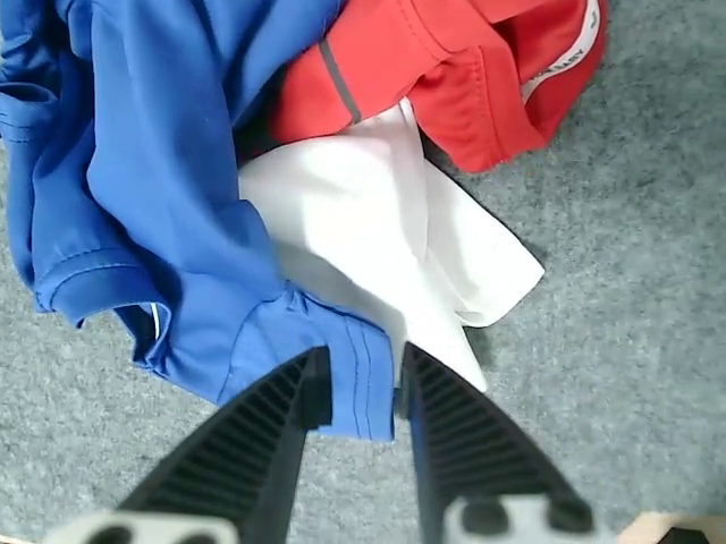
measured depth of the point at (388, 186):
19.8 cm
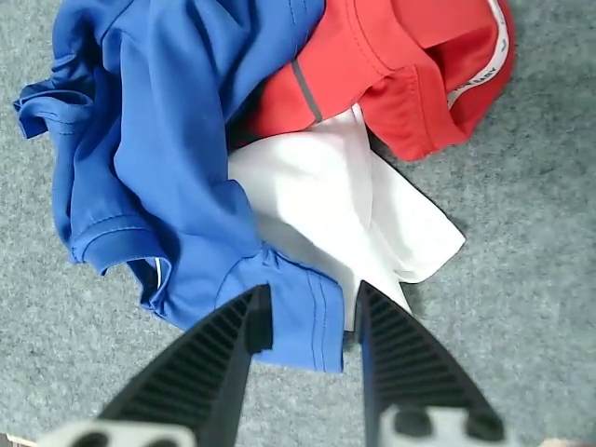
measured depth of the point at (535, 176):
23.1 cm
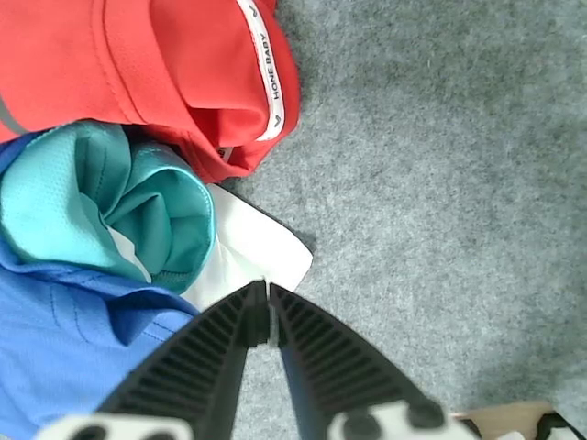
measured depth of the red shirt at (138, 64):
14.2 cm
